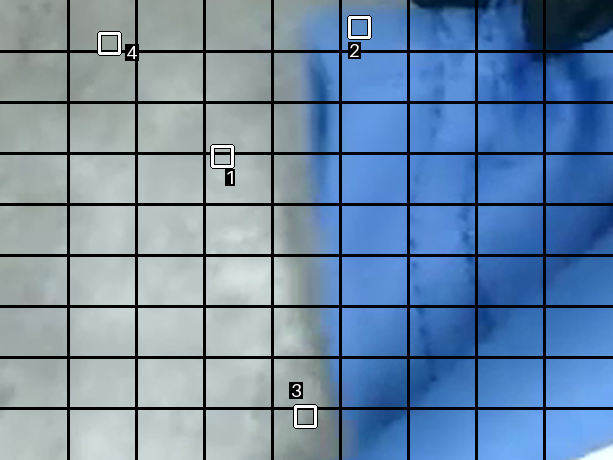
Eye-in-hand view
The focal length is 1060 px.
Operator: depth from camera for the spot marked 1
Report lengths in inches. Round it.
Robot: The photo places the spot marked 1 at a depth of 5in.
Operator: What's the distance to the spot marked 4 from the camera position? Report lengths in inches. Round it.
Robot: The spot marked 4 appears at a camera distance of 5in.
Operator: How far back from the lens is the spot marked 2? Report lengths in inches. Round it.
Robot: The distance between the lens and the spot marked 2 is 5in.
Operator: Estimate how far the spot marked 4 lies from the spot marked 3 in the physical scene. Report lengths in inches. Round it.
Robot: The actual distance between the spot marked 3 and the spot marked 4 is close to 2in.
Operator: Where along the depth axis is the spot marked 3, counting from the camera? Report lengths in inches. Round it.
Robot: The distance from the camera to the spot marked 3 is 4in.
